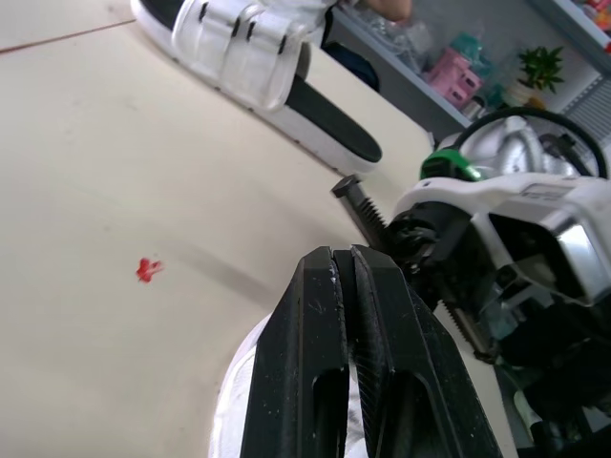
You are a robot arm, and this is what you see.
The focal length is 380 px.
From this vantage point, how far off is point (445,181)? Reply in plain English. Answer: About 20.5 centimetres from the camera.
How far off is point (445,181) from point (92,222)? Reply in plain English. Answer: Straight line: 17.8 centimetres.
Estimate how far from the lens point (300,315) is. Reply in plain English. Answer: 6.8 centimetres or so.
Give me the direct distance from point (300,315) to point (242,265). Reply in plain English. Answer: Straight line: 14.2 centimetres.
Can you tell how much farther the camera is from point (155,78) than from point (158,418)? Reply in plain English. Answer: That's about 14.0 centimetres.
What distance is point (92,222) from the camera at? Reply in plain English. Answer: About 16.9 centimetres.
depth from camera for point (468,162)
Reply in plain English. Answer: Roughly 21.4 centimetres from the viewpoint.
